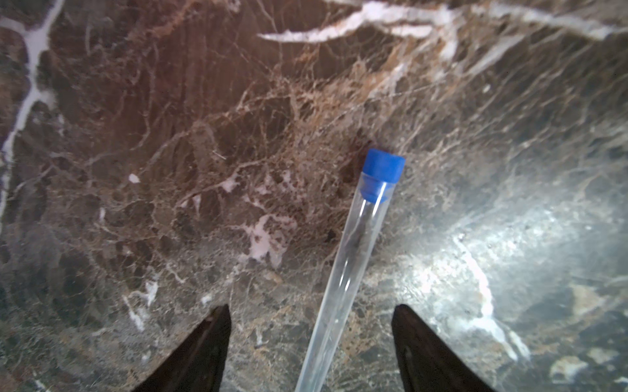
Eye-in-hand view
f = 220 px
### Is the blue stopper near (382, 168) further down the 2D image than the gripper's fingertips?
No.

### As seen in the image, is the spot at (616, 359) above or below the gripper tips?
Below.

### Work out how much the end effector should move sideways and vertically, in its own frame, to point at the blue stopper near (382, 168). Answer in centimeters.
Right 3 cm, then up 5 cm.

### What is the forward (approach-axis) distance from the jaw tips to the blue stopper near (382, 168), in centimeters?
Roughly 3 cm.

